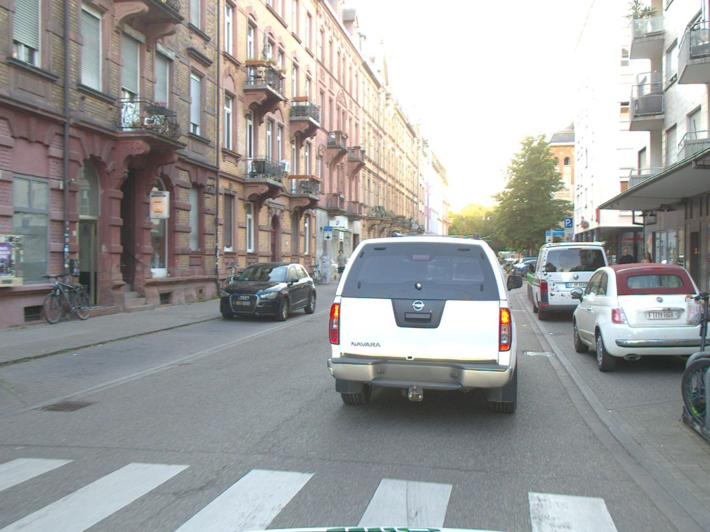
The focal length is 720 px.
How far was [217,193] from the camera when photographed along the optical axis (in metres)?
25.9

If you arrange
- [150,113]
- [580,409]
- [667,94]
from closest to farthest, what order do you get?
[580,409] → [150,113] → [667,94]

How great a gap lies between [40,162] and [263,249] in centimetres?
1555

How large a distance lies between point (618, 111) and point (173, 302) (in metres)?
33.1

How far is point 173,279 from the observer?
2190cm

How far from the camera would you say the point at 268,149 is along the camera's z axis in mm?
32314

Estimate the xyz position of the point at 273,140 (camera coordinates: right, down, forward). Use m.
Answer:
(-3.74, -5.49, 32.77)

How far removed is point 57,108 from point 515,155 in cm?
5582

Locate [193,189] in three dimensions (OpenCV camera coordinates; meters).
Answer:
(-5.56, -2.50, 24.56)

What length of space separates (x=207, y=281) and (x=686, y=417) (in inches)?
781

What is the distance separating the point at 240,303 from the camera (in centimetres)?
1784

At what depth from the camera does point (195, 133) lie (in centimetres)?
2390

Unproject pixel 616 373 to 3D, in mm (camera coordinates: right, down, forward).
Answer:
(3665, 1432, 10094)

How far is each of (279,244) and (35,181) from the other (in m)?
18.5

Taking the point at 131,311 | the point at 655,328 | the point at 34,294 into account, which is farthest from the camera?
the point at 131,311

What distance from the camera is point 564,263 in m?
18.7

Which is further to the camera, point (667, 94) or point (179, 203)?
point (667, 94)

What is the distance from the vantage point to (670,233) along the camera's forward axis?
27647 mm

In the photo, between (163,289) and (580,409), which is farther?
(163,289)

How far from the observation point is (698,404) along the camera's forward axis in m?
6.63

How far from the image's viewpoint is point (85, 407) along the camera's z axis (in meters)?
7.85

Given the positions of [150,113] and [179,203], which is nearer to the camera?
[150,113]

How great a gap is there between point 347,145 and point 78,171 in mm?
32679
